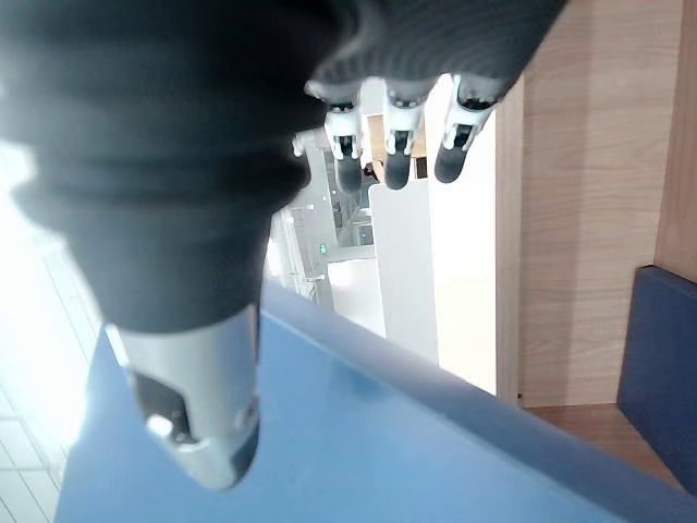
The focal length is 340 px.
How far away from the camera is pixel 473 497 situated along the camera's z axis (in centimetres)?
10.1

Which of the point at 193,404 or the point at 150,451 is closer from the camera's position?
the point at 193,404

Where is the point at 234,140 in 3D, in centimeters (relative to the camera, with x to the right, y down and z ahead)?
(-1.4, -2.1, 5.1)

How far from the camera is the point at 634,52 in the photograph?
1.384ft

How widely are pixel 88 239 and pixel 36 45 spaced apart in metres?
0.03

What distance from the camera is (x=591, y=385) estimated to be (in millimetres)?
553

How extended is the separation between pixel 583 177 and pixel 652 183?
8.9cm

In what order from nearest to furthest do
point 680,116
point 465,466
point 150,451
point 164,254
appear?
point 164,254, point 465,466, point 150,451, point 680,116

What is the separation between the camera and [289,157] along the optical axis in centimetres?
6.1

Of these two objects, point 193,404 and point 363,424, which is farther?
point 363,424

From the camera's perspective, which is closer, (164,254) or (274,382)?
(164,254)

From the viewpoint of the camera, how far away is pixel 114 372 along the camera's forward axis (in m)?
0.17

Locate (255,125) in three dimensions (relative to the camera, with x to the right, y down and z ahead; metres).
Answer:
(-0.012, -0.023, 0.052)

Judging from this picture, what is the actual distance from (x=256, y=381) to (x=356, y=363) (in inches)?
1.77

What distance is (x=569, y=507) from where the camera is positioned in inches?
3.56

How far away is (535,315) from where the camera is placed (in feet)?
1.75

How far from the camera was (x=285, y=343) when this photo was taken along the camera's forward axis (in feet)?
0.43

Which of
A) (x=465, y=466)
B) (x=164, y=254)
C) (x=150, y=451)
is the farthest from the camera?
(x=150, y=451)

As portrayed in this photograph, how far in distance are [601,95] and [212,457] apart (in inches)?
23.19

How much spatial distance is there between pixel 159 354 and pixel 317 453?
0.08 metres

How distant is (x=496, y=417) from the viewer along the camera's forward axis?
113mm

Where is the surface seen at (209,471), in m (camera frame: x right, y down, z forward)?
(-0.030, 0.047, 0.085)

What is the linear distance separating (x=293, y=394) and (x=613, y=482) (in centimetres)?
10.2
